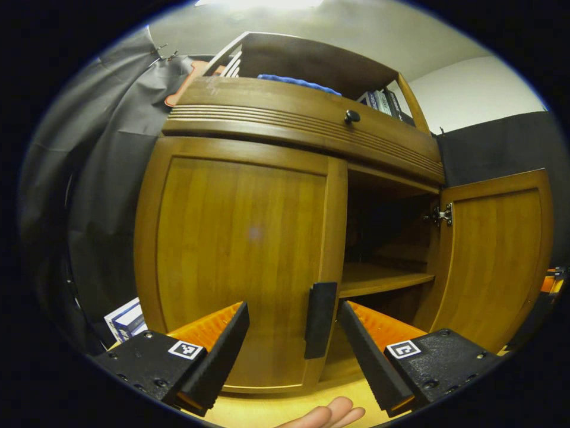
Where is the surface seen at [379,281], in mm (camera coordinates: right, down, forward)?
(178, 146, 308)

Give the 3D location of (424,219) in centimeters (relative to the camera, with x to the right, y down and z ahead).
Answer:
(32.7, 1.4, 35.8)

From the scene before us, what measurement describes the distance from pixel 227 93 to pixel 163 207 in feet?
0.675

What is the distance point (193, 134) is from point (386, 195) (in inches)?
16.82

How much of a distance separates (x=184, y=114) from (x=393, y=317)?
2.325 ft

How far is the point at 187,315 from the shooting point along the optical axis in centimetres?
18.0

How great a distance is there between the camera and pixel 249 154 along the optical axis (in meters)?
0.216

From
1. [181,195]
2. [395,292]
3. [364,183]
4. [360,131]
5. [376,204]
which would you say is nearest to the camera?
[181,195]

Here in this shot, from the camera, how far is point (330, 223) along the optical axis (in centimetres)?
23.5

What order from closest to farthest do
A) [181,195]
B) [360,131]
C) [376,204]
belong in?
[181,195], [360,131], [376,204]

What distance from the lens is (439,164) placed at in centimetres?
31.4

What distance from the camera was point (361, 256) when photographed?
60.8 cm

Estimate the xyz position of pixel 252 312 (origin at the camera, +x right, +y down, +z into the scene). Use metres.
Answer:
(-0.042, 0.136, 0.201)

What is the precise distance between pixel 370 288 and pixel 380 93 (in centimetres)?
66.0

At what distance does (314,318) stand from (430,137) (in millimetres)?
499

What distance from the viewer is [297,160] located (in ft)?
0.758

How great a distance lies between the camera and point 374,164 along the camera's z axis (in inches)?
10.76

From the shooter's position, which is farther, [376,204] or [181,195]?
[376,204]

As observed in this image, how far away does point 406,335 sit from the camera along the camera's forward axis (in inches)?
2.94

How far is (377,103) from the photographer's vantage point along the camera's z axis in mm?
452

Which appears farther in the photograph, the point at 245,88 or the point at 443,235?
the point at 443,235

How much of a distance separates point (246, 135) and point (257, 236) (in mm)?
143

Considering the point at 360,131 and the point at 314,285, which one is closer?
the point at 314,285
